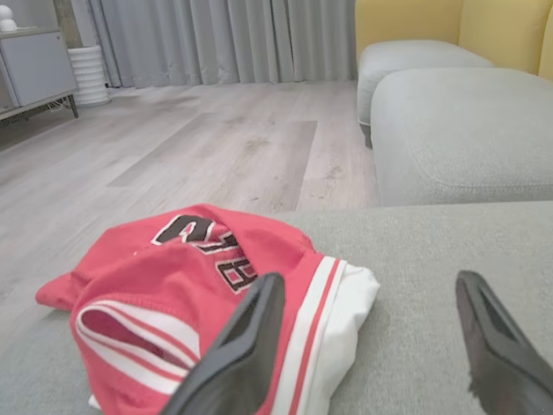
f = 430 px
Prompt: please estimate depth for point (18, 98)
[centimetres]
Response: 252

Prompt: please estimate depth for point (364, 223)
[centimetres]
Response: 43

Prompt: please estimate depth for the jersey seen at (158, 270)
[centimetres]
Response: 28

